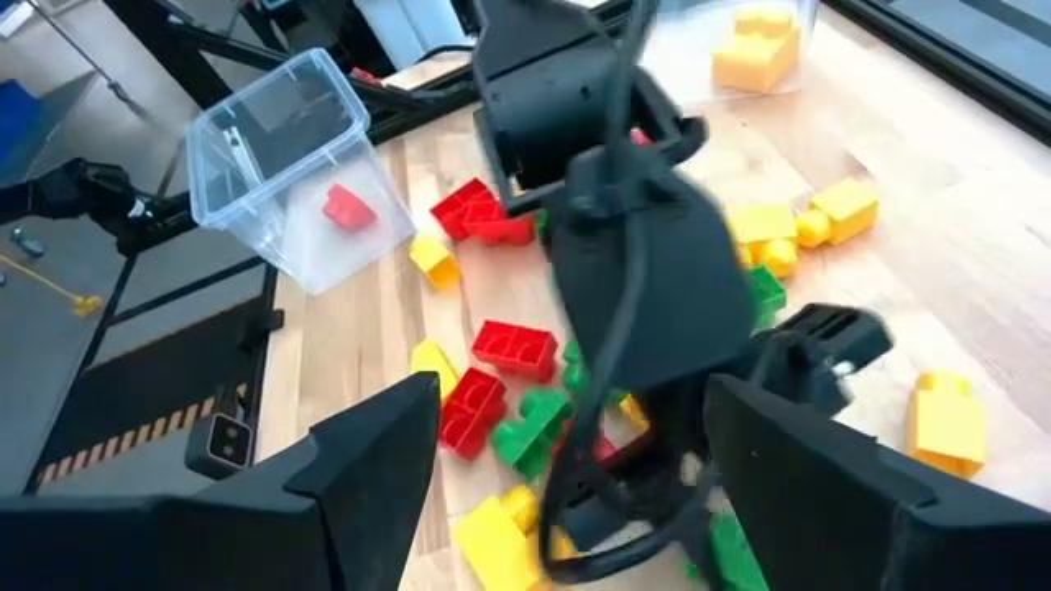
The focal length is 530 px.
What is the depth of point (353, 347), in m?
0.532
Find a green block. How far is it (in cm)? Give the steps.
Position in the image: (523, 437)
Opposite edges: (506, 464), (562, 395)
Span in pixels = sqrt((562 - 506)**2 + (464 - 395)**2) = 89 px
Physical span ~ 6.3 cm
Distance = focal length * physical span / span in pixels = 530 * 6.3 / 89 = 37.5 cm
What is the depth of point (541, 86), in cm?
20.4
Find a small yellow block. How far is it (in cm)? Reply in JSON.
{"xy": [946, 412], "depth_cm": 30.2}
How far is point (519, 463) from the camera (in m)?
0.373
